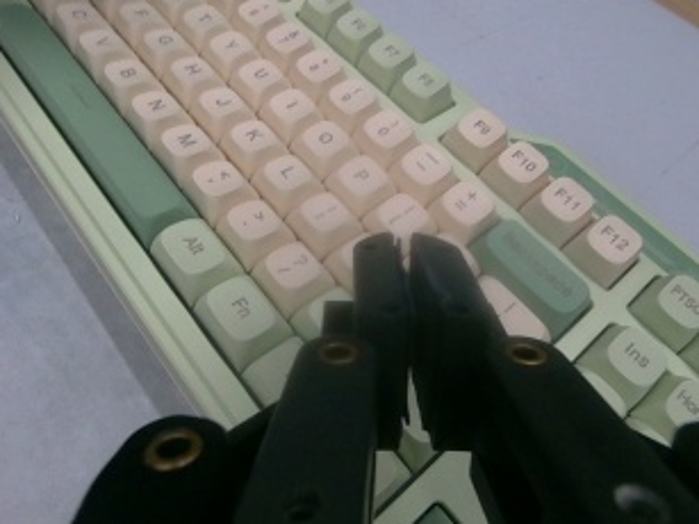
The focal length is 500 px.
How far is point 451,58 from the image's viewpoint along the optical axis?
25.7cm

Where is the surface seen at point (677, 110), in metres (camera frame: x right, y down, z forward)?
(0.178, -0.082, 0.263)

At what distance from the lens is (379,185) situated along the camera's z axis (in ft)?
0.514

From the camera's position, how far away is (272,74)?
17.8 centimetres

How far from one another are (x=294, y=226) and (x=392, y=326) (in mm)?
79

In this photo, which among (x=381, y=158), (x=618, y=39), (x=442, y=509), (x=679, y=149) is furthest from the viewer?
(x=618, y=39)

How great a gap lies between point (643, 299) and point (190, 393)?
0.133 m

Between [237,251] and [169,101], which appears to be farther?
[169,101]

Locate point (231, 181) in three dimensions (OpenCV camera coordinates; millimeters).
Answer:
(-36, -25, 151)

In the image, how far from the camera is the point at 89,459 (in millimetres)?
132

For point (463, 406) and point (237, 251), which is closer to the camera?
point (463, 406)

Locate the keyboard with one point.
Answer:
[221,115]

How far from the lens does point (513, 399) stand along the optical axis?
0.062 metres

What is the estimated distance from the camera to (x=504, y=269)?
0.145 metres

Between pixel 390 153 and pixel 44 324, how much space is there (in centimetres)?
11.9

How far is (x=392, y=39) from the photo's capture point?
0.188 meters

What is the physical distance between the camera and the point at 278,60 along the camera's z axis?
184 mm

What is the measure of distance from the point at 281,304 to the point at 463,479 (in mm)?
64
